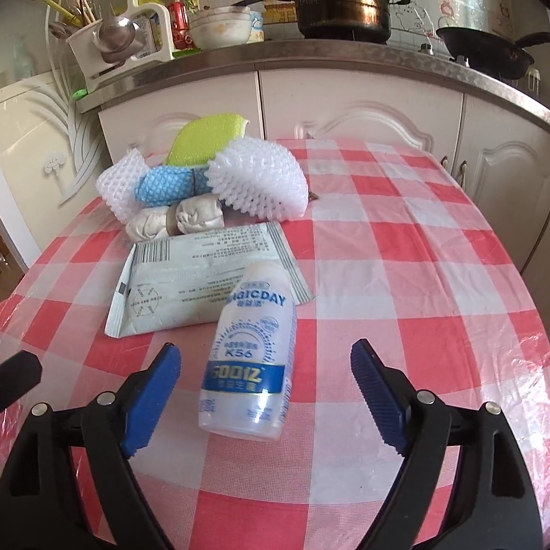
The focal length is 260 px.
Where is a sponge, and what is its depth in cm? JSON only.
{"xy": [202, 138], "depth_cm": 26.4}
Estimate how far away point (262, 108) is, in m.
0.424
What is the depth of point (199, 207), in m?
0.219
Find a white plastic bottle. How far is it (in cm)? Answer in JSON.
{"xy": [244, 400], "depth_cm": 9.1}
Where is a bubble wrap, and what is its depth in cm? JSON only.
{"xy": [258, 178], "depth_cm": 19.4}
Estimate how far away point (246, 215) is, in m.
0.259
